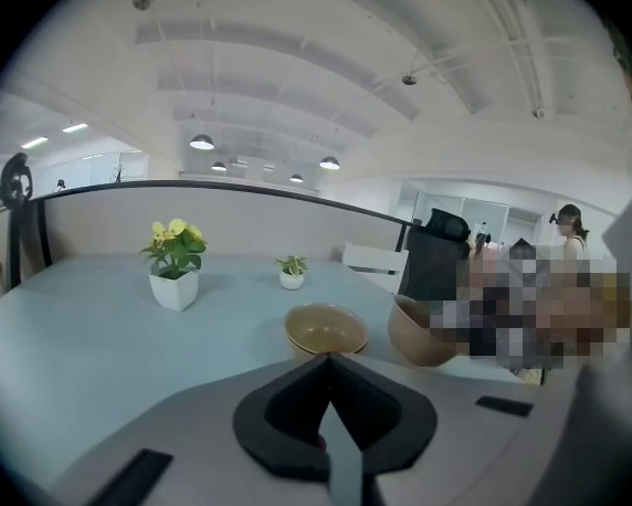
**Question:** Camera-wise, the spot at (344, 209) or the spot at (335, 147), which is closer?
**Answer:** The spot at (344, 209).

**Question:** Give me the depth of the spot at (402, 208).
**Answer:** About 4.26 m.

**Question:** the spot at (267, 168) vs the spot at (366, 149), which is further away
**Answer:** The spot at (267, 168).

**Question:** Of the spot at (387, 155) and the spot at (187, 176), which has the smaller depth?
**Answer:** The spot at (387, 155).

